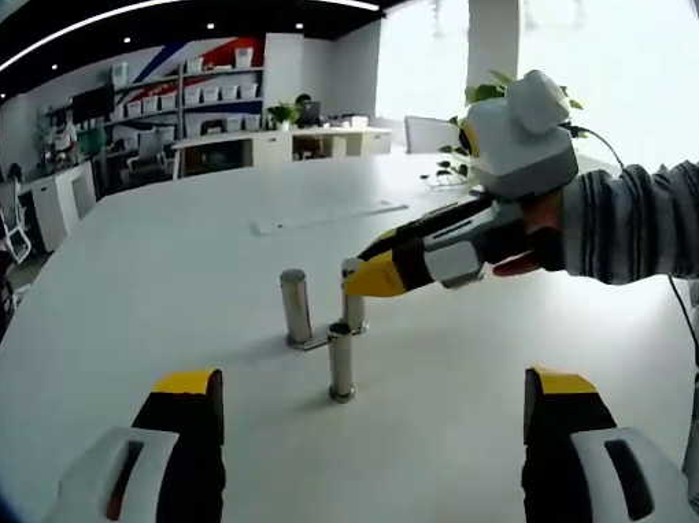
| Euclidean the point at x=488, y=23–the potted plant at pixel x=488, y=92 | 2.42 metres. |
| the potted plant at pixel x=488, y=92 camera range | 0.64 metres. |
| depth at the point at x=358, y=248 | 0.39 metres. |
